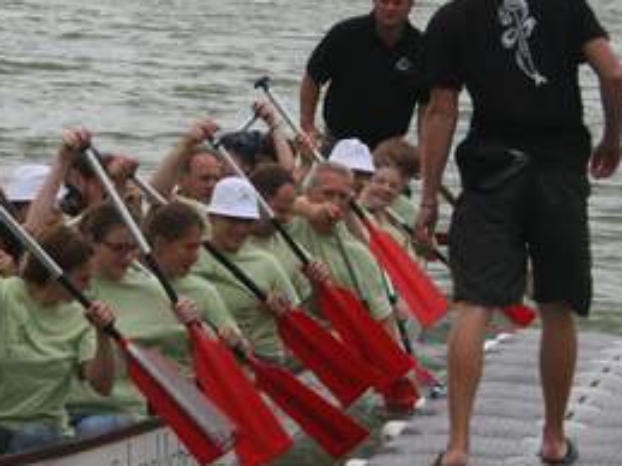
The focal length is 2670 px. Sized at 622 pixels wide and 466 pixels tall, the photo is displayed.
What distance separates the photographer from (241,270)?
12.6 meters

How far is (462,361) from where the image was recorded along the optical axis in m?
10.4

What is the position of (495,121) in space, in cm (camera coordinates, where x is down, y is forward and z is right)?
(-43, 1028, 71)

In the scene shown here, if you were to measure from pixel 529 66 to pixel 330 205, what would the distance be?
11.7 ft

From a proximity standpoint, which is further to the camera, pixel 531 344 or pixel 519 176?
pixel 531 344

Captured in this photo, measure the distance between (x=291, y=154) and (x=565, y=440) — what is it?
5.01m

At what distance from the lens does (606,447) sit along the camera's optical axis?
457 inches

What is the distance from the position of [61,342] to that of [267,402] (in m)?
1.67

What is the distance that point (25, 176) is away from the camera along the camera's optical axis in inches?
493

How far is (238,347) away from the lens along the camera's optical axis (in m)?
11.8

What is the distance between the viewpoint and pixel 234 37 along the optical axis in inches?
1864

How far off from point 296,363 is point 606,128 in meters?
3.42

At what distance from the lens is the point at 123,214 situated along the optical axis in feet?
38.0

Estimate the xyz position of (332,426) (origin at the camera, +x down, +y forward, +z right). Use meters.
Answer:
(0.88, 12.15, 0.10)

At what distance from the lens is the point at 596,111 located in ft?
121

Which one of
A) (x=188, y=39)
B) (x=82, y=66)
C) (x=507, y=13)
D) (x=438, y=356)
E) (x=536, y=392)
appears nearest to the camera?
(x=507, y=13)

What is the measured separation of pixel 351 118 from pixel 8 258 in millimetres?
4008

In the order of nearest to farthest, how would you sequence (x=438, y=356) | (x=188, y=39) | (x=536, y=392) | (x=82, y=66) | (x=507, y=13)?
(x=507, y=13)
(x=536, y=392)
(x=438, y=356)
(x=82, y=66)
(x=188, y=39)

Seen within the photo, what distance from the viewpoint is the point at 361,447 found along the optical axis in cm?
1407

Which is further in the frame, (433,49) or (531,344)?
(531,344)

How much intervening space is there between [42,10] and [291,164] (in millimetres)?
36330

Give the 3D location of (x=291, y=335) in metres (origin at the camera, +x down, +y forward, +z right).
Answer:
(0.48, 12.60, -0.09)

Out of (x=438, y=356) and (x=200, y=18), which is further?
(x=200, y=18)
